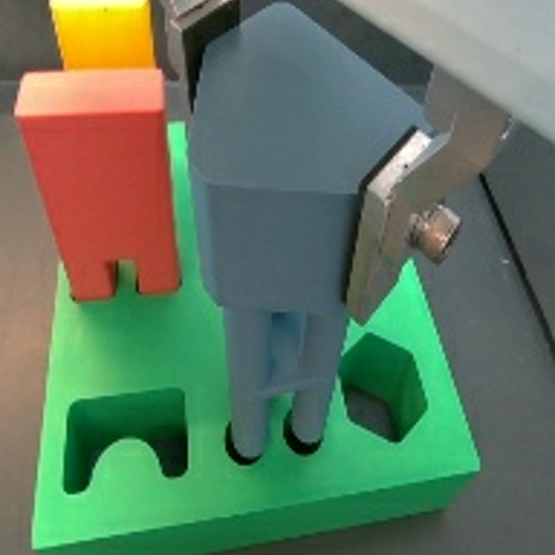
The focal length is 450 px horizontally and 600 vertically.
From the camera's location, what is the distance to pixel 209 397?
0.24m

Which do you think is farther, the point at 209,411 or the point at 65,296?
the point at 65,296

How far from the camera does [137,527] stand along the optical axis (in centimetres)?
20.9

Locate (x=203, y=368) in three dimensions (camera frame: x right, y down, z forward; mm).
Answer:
(-42, 39, 253)

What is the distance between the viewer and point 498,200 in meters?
0.41

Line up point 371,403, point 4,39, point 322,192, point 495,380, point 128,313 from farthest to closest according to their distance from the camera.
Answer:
point 4,39 > point 495,380 > point 371,403 > point 128,313 > point 322,192

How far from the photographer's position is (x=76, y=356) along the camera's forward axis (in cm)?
24.8

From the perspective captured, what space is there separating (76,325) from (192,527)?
0.364ft

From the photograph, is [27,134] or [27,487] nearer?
[27,134]

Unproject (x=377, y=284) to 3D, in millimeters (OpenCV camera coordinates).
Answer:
(29, 2, 133)

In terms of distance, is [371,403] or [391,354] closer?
[391,354]

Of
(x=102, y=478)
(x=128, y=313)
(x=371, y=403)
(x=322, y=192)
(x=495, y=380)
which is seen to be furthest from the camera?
(x=495, y=380)

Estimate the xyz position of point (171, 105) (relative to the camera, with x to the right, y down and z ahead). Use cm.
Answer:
(-10.3, -12.5, 43.8)

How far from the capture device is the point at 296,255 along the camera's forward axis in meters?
0.14

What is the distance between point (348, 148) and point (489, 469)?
0.24m

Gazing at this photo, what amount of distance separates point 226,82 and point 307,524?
0.19 m

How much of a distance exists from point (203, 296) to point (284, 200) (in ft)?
0.54

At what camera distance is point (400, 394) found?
290 millimetres

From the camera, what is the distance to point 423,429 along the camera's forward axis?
0.25 metres

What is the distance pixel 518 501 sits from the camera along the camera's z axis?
28.7 cm

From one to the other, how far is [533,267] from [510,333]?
2.03 inches

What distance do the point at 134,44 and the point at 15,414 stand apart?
0.19m

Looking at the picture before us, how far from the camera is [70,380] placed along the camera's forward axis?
241 millimetres
